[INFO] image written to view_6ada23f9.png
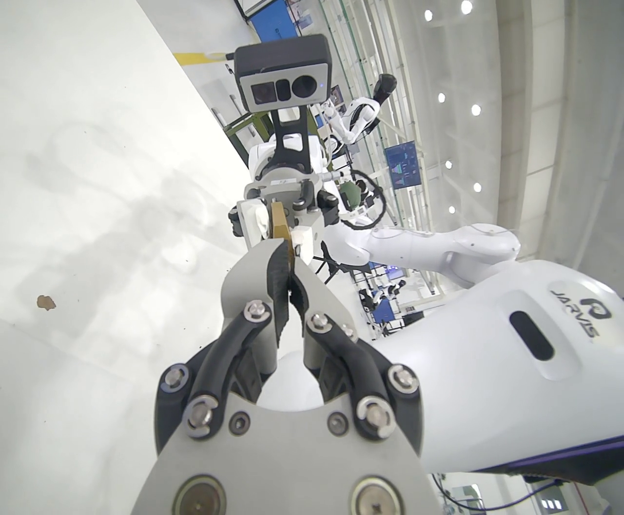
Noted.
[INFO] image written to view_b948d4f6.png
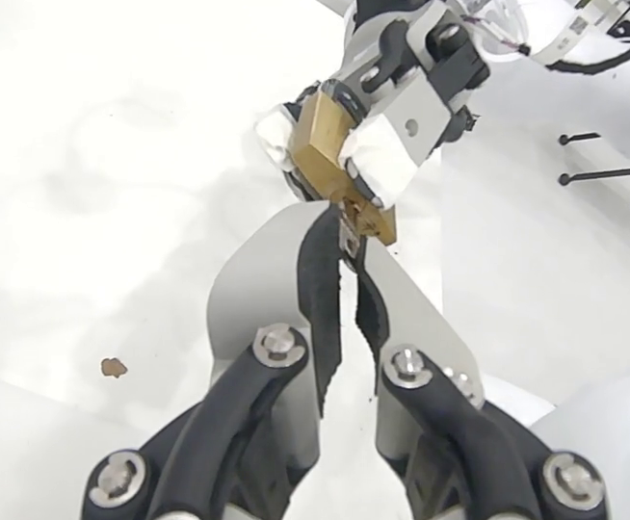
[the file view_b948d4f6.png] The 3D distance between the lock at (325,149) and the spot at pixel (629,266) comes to 9 ft.
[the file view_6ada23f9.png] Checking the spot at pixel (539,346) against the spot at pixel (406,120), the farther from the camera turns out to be the spot at pixel (406,120).
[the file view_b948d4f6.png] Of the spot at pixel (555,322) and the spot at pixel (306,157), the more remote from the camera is the spot at pixel (555,322).
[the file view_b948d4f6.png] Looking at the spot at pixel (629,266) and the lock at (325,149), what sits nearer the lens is the lock at (325,149).
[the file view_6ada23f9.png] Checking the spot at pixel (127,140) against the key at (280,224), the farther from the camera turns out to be the spot at pixel (127,140).
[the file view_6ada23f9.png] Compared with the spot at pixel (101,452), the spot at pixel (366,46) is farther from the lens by 14 ft.
